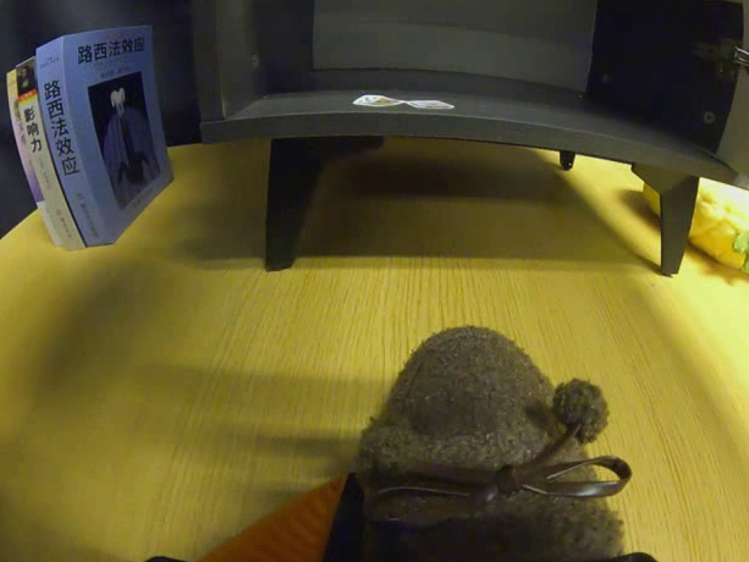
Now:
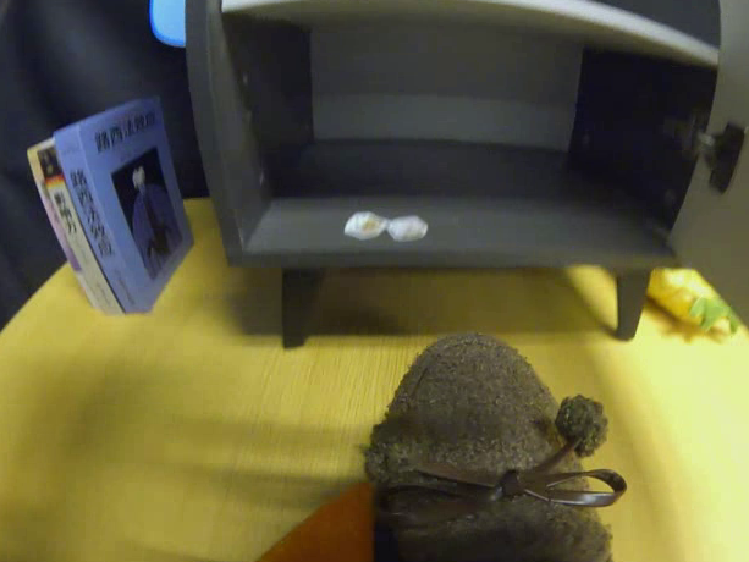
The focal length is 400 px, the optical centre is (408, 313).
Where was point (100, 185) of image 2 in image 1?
[74, 97]
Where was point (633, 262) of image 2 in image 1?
[683, 165]
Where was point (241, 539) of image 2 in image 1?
[205, 516]
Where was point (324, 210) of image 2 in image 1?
[327, 96]
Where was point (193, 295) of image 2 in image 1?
[166, 228]
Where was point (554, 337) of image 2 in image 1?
[589, 267]
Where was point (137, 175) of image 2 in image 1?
[117, 95]
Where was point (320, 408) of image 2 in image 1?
[308, 341]
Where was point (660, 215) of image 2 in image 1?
[701, 138]
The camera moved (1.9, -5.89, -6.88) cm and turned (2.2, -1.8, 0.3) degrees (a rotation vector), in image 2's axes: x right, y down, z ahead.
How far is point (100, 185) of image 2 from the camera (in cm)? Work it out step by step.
Match in image 1: (74, 97)
Lens distortion: too large to triangulate
Depth ≈ 27.4 cm
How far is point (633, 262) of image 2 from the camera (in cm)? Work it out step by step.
Match in image 1: (683, 165)
Lens distortion: too large to triangulate
Depth ≈ 27.0 cm
